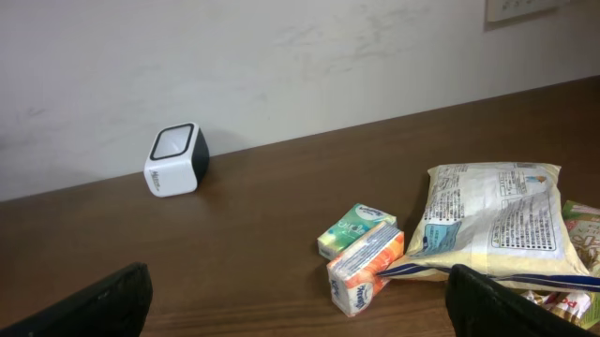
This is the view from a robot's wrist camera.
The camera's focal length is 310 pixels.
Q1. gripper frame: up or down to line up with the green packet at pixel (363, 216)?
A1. down

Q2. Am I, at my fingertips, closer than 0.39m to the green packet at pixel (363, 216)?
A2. yes

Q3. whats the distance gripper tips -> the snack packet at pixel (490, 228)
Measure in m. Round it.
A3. 0.20m

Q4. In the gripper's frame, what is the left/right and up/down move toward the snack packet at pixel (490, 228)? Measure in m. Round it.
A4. right 0.14m; down 0.06m

